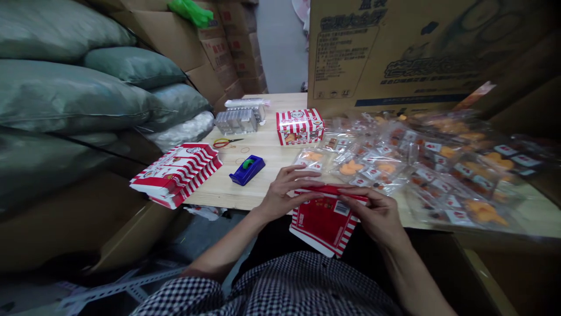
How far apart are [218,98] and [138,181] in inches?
49.63

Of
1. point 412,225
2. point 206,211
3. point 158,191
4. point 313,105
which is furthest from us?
point 206,211

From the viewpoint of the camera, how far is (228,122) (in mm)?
734

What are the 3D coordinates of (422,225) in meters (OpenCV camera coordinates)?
(0.385, 0.251, 0.381)

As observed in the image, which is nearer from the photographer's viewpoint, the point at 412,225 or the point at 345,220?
the point at 345,220

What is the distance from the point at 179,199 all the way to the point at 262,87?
1.90 metres

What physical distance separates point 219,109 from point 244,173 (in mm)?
1177

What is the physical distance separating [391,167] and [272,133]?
580 millimetres

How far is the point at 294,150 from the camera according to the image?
65.4 centimetres

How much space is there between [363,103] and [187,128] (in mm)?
1052

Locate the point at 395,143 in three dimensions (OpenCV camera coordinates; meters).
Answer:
(0.430, -0.070, 0.527)

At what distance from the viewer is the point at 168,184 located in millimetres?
429

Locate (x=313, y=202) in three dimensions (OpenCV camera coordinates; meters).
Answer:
(0.063, 0.126, 0.288)

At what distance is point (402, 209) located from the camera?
1.400 ft

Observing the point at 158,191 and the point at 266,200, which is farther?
the point at 158,191

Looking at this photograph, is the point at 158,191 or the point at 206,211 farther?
the point at 206,211

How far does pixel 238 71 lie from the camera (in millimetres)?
1651

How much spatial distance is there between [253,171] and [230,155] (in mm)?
210

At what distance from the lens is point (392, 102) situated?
65.3 centimetres

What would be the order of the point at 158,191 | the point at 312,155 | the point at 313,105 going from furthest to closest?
1. the point at 313,105
2. the point at 312,155
3. the point at 158,191

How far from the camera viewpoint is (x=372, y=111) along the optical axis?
2.286 ft

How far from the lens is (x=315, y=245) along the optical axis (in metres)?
0.34

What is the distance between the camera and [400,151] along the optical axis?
1.724ft
